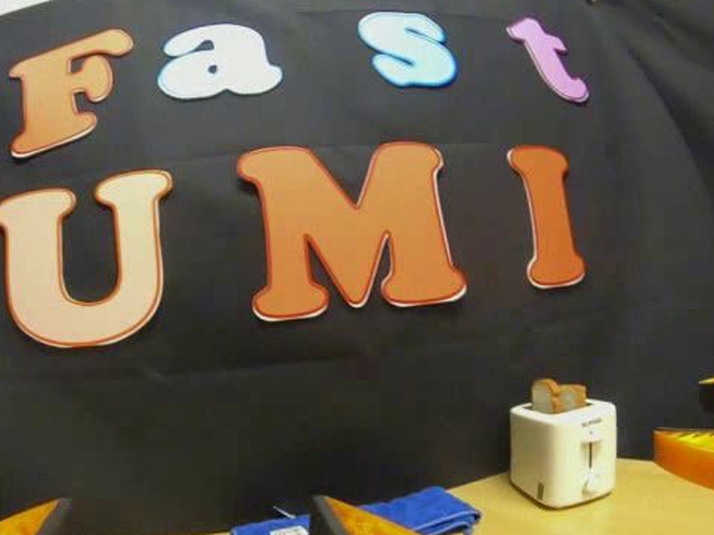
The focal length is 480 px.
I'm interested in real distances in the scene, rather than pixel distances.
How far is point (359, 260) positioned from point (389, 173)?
178mm

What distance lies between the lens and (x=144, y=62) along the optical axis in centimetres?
74.5

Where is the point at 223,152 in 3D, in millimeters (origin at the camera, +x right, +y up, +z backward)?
(-212, 221, -751)

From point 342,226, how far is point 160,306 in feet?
1.05

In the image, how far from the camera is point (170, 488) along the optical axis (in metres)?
0.62

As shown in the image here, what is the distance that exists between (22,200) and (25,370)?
1.058 feet

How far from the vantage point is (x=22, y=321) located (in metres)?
0.59

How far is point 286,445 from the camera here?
0.69 metres

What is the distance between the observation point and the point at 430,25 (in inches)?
35.87

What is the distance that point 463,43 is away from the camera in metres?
0.92

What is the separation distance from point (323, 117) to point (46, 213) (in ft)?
1.69

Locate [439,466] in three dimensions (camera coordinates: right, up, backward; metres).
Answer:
(0.170, -0.383, -0.768)

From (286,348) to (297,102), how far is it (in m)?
0.49

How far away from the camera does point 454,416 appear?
2.544ft

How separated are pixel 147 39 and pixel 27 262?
21.55 inches

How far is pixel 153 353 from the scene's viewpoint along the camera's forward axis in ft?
2.11

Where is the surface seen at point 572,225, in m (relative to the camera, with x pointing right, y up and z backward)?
(0.460, 0.104, -0.916)

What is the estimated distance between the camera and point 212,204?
704mm
